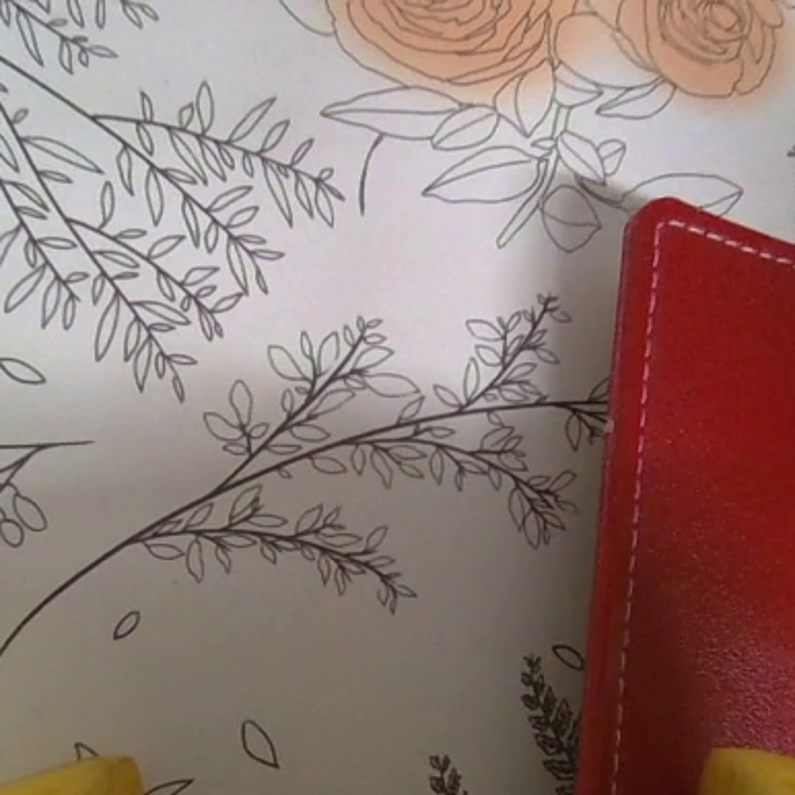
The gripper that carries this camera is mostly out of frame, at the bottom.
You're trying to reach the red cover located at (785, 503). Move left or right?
Right.

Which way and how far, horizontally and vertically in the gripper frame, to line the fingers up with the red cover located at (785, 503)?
0.048 meters to the right; 0.025 meters up.

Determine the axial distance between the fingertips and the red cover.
About 0.025 meters.

